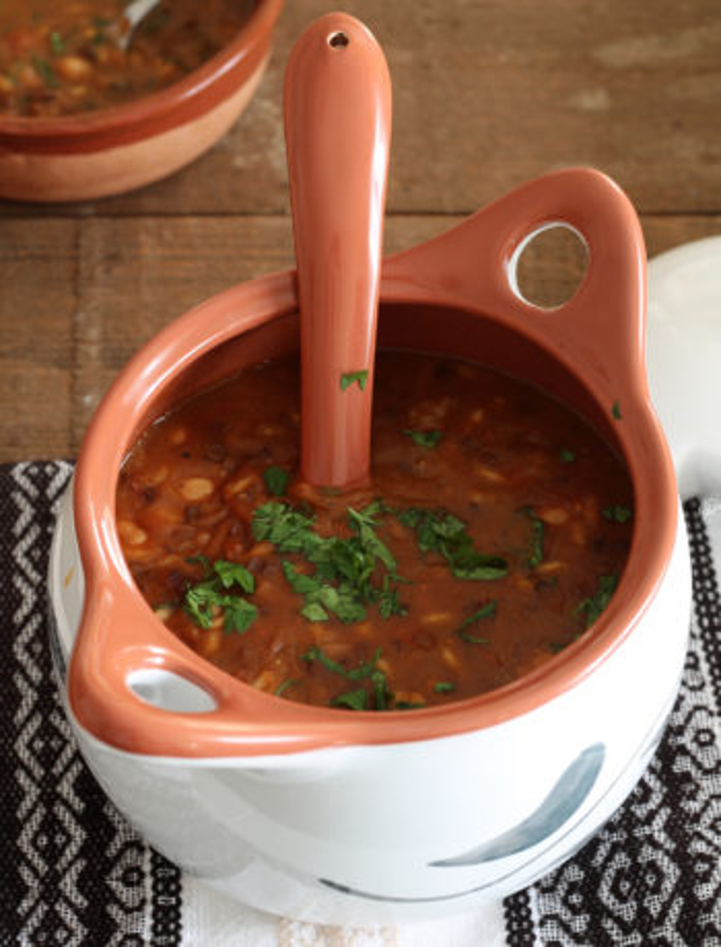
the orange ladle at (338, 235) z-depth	30.7 in
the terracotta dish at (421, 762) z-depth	27.6 in
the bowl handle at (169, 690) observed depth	27.9 in
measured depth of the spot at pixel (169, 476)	32.0 in
